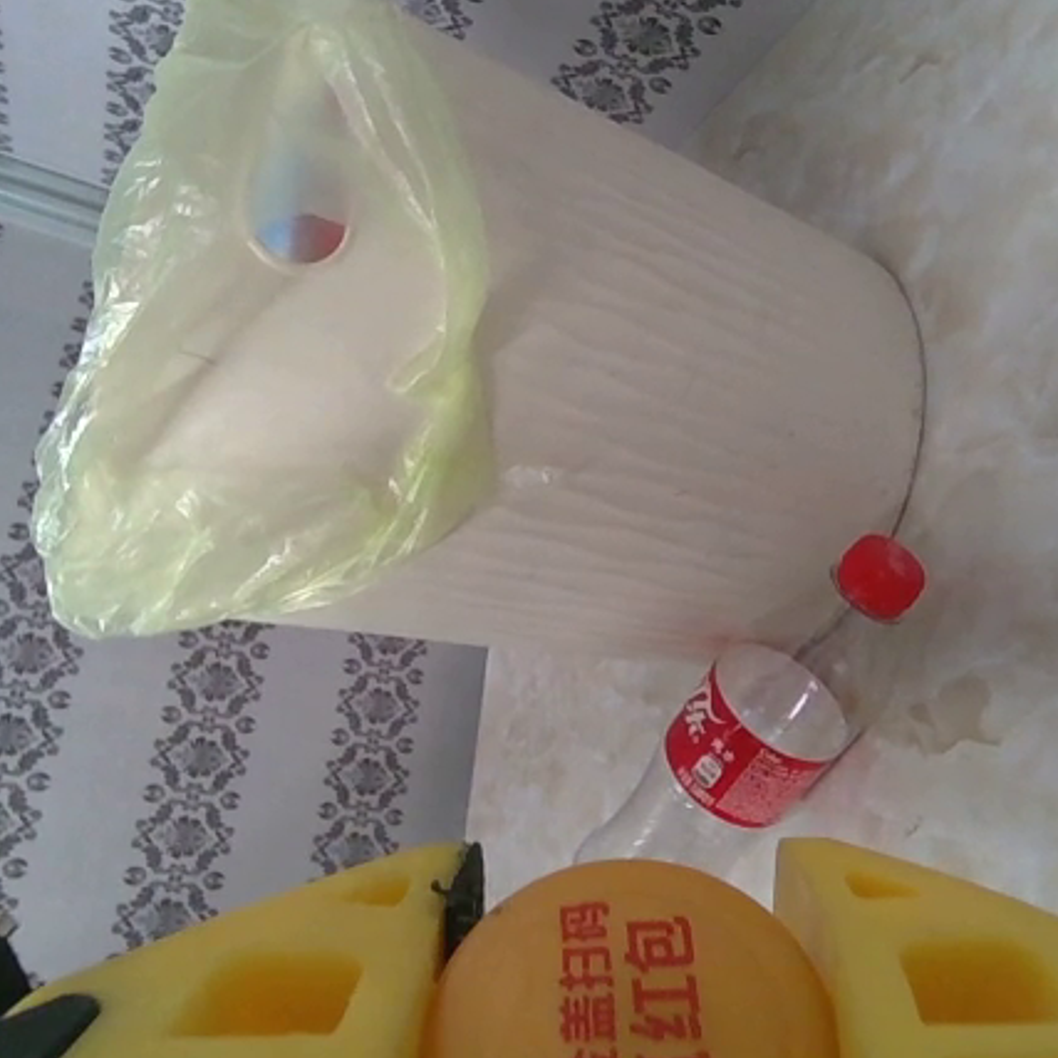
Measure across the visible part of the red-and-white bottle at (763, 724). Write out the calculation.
Physical span ≈ 5.9 cm
Edge pixels: (709, 674), (819, 777)
Span in pixels = √((819 - 709)² + (777 - 674)²) = 151 px
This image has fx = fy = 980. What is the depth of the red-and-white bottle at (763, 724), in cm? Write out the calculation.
Depth = focal length × physical span / span in pixels = 980 × 5.9 / 151 = 38.3 cm
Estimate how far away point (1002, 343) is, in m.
0.377
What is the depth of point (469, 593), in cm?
35.8
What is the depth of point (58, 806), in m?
0.703
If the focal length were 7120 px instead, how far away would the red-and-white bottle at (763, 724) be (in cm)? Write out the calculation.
Depth = focal length × physical span / span in pixels = 7120 × 5.9 / 151 = 278.2 cm
